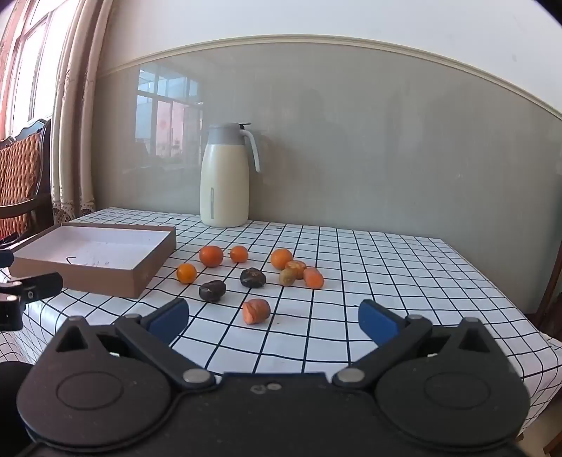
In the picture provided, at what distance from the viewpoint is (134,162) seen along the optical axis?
31.81 inches

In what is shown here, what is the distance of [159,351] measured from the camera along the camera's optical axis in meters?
0.065

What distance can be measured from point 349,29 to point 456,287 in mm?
752

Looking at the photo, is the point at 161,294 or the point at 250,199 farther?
the point at 250,199

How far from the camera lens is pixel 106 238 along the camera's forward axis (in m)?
0.514

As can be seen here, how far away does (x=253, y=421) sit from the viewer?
0.140 ft

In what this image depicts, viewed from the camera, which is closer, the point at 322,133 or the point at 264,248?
the point at 264,248

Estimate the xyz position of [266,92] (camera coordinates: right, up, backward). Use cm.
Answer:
(-2.5, 42.5, -67.4)

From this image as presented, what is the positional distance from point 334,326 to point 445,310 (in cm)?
19.2

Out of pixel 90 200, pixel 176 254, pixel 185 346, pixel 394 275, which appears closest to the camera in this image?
pixel 185 346

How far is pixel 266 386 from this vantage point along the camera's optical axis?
0.054 m

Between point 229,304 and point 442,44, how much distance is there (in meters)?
0.938

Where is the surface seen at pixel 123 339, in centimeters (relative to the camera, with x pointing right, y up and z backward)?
(-5.0, -3.3, -7.2)

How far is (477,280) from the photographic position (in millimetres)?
424

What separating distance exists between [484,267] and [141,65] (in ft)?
4.611

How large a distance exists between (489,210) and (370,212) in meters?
0.430

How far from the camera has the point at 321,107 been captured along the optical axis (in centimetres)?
66.1

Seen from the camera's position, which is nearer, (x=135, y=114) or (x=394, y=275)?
(x=394, y=275)

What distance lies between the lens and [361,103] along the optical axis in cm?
63.6

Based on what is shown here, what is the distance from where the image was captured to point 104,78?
0.734 meters

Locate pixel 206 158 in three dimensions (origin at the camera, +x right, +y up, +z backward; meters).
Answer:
(-0.180, 0.213, -0.649)

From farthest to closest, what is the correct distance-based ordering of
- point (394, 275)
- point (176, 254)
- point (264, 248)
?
1. point (264, 248)
2. point (176, 254)
3. point (394, 275)

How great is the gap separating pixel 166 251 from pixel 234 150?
31.5 cm
